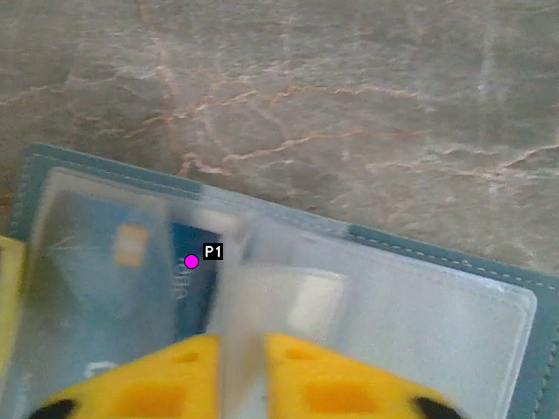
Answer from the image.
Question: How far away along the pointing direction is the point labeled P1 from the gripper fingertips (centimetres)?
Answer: 3.4

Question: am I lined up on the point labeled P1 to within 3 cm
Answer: Yes

